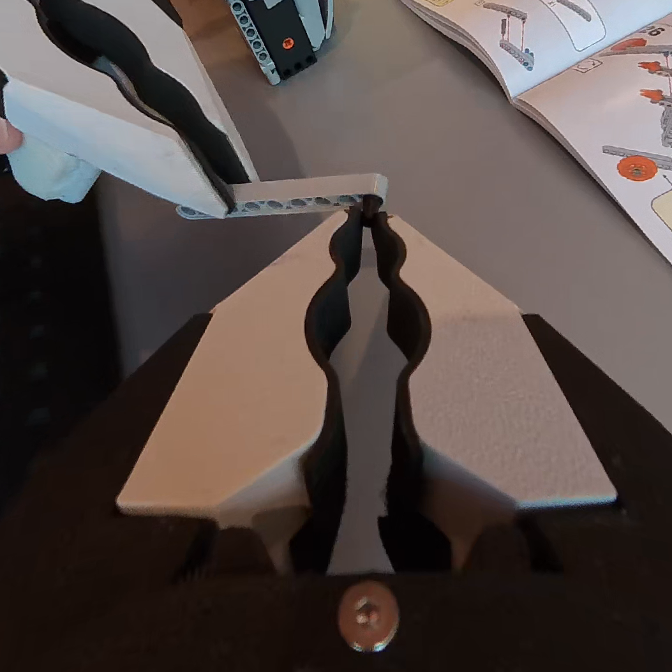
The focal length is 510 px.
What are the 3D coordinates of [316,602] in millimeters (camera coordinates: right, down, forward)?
(-1, 25, 56)

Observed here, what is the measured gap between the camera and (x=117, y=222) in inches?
11.56

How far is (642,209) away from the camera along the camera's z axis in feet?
0.635

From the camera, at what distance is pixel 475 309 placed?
0.312ft

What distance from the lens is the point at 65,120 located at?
140mm

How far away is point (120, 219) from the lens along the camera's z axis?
0.295m

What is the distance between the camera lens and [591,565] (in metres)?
0.060

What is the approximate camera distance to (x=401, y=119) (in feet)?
0.849

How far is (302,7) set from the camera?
0.863ft

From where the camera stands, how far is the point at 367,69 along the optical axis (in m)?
0.281
